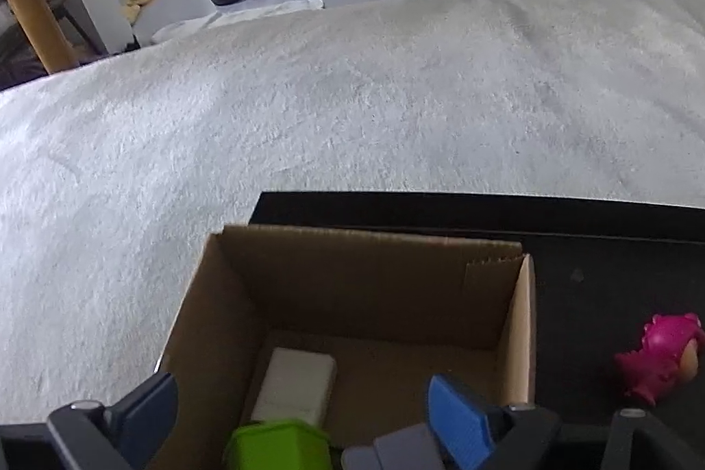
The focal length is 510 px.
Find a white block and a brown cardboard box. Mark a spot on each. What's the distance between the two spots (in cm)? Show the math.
White block: at (298, 378), depth ≈ 26.5 cm
Brown cardboard box: at (405, 310), depth ≈ 26.3 cm
Difference across the image ≈ 6.7 cm
Depth difference = 26.5 - 26.3 = 0.2 cm
Total distance = √(difference across the image² + depth difference²) = √(6.7² + 0.2²) = 6.7 cm
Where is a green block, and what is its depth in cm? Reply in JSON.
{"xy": [279, 462], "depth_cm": 21.4}
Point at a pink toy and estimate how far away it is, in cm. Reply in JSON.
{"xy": [667, 360], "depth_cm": 21.7}
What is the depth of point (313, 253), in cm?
24.1
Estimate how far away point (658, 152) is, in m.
0.348
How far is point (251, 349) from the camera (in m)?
0.292
